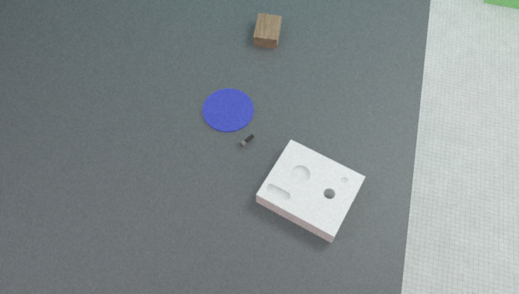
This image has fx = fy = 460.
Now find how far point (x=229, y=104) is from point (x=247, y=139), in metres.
0.09
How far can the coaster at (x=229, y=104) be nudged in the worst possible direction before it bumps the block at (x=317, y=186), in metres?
0.09
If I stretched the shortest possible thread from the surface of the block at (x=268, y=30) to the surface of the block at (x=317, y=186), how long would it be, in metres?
0.24
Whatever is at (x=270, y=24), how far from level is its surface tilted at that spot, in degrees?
0
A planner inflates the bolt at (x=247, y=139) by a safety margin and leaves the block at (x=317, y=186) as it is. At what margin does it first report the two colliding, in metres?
0.07
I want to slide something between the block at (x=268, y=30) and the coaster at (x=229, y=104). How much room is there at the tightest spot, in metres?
0.12
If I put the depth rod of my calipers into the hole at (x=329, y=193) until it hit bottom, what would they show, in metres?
0.03
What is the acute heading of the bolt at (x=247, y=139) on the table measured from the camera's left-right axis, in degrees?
43
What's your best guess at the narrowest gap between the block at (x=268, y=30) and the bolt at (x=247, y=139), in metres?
0.22
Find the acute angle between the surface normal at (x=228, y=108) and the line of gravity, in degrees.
0
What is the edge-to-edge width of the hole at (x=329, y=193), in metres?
0.02
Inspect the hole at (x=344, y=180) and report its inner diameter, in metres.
0.01
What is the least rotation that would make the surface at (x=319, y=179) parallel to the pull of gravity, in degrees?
90
